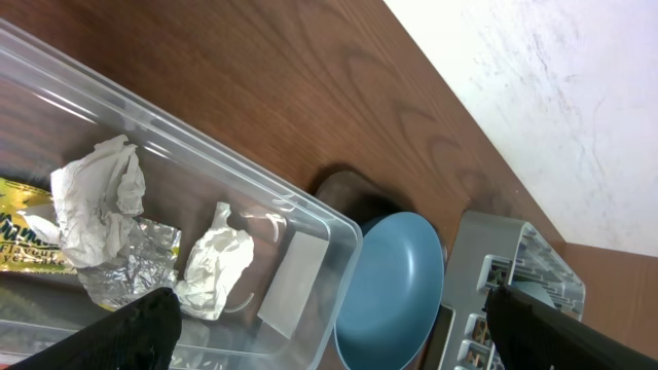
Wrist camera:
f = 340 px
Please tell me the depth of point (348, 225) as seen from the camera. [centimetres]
About 28.0 centimeters
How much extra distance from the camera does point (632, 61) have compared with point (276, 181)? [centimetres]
About 13.0 centimeters
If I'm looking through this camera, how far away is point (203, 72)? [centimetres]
About 29.2 centimeters
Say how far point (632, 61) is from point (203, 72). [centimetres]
About 46.9 centimeters
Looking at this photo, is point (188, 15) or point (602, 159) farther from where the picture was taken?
Point (602, 159)
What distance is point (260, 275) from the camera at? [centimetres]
About 33.7 centimeters
